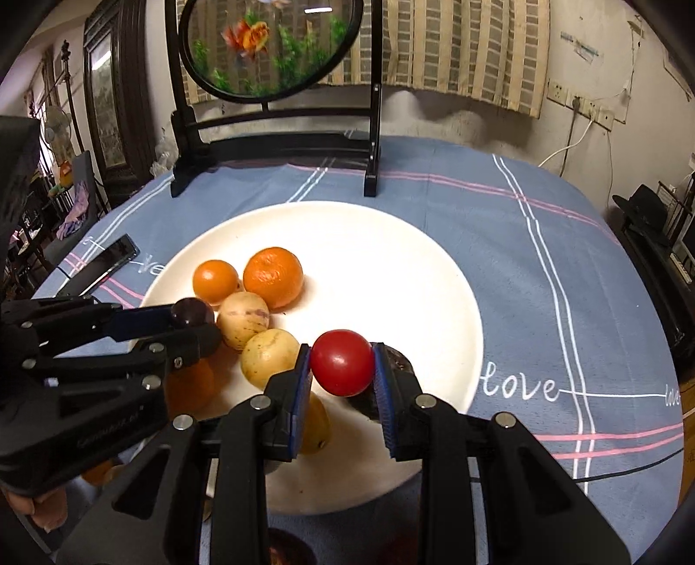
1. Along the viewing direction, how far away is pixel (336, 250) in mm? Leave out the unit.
238
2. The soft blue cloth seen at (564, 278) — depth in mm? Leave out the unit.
206
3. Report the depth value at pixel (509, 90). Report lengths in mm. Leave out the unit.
551
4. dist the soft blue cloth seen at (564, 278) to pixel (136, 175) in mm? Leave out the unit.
1692
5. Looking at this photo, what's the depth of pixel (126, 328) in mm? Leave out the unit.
110
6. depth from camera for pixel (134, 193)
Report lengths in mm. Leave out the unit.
1065
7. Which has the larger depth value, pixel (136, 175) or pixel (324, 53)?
pixel (136, 175)
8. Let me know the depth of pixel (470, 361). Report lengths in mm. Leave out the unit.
140
